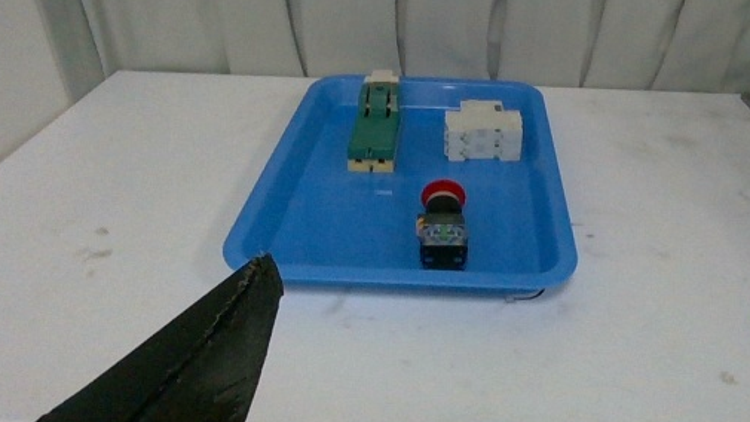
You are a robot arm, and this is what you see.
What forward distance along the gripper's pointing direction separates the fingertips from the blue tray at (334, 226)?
approximately 321 mm

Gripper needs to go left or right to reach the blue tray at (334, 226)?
left

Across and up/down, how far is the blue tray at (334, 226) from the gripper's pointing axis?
left: 111 mm, down: 247 mm

